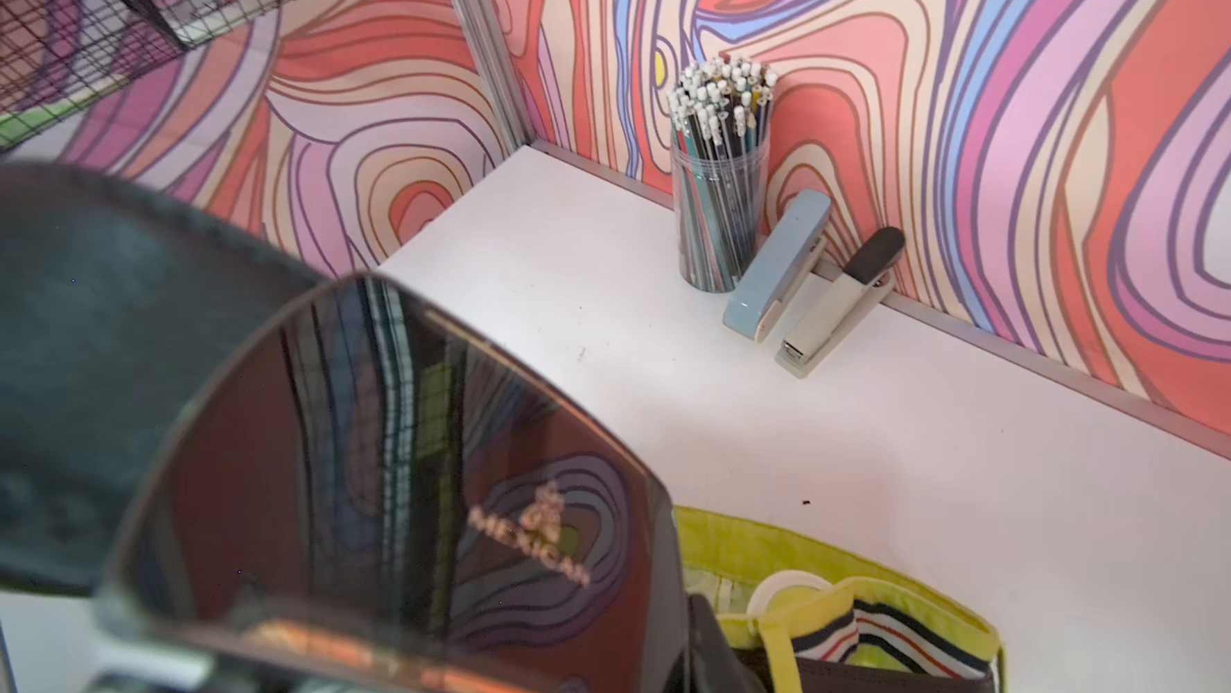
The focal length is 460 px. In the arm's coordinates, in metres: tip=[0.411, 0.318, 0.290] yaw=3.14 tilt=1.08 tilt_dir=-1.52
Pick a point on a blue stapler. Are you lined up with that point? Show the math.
Blue stapler: pixel (781, 265)
Where the gripper would land if lowered straight down: (689, 684)
Offset right in the image ≈ 0.104 m
Offset up in the image ≈ 0.305 m
Image right, in the arm's axes = (cos(yaw), sin(yaw)) = (cos(3.14), sin(3.14)) = (-1.000, 0.002)
Image up, in the arm's axes = (-sin(yaw), cos(yaw)) = (-0.002, -1.000)
Move = offset right × image right + offset up × image up = 0.104 × (-1.000, 0.002) + 0.305 × (-0.002, -1.000) = (-0.105, -0.305) m
New position = tip + move = (0.411, 0.318) + (-0.105, -0.305) = (0.306, 0.013) m
Length of the move = √((-0.105)² + (-0.305)²) = 0.323 m
Lined up (within 0.02 m)? 0.323 ≥ 0.02, so no
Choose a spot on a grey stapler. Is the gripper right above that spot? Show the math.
Grey stapler: pixel (839, 307)
Where the gripper would land if lowered straight down: (689, 684)
Offset right in the image ≈ 0.151 m
Offset up in the image ≈ 0.265 m
Image right, in the arm's axes = (cos(yaw), sin(yaw)) = (cos(3.14), sin(3.14)) = (-1.000, 0.002)
Image up, in the arm's axes = (-sin(yaw), cos(yaw)) = (-0.002, -1.000)
Move = offset right × image right + offset up × image up = 0.151 × (-1.000, 0.002) + 0.265 × (-0.002, -1.000) = (-0.152, -0.265) m
New position = tip + move = (0.411, 0.318) + (-0.152, -0.265) = (0.259, 0.053) m
Length of the move = √((-0.152)² + (-0.265)²) = 0.305 m
Lined up (within 0.02 m)? 0.305 ≥ 0.02, so no
